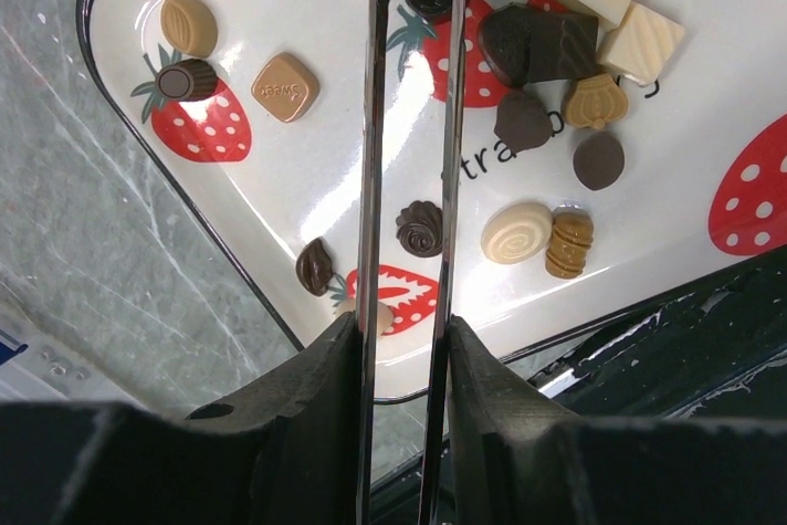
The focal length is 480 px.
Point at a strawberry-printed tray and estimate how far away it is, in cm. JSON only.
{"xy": [756, 135], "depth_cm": 21.3}
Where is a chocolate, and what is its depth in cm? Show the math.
Location: (421, 216)
Opposite edges: (418, 201), (418, 256)
Span in the image = 256 - 201 = 55 px
True span ≈ 2.8 cm
Depth = focal length · true span / span in the image = 480 · 2.8 / 55 = 24.4 cm
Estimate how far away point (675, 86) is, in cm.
20.9
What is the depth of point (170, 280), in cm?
29.5
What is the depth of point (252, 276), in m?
0.266
